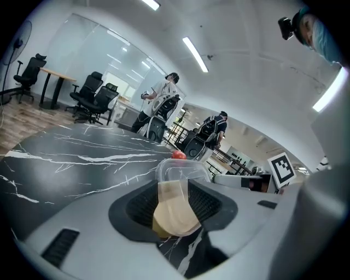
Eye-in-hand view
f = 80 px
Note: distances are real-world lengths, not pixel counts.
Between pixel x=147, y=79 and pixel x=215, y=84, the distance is 9.6 ft.
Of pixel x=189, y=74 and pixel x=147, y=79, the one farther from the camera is pixel x=189, y=74.
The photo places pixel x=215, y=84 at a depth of 10.2 ft.
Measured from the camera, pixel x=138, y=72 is 6.9 ft away.
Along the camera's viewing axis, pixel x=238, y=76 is 7.1 ft out.
